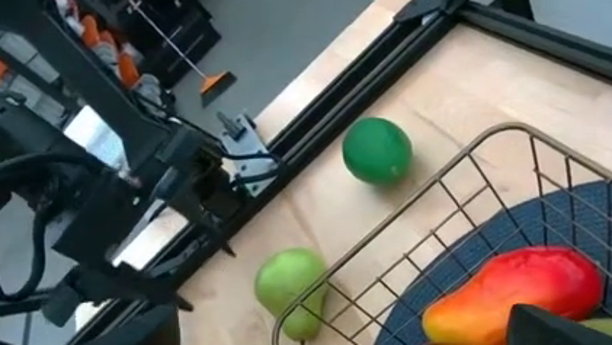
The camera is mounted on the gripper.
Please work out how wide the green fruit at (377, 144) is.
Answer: Just about 6.8 cm.
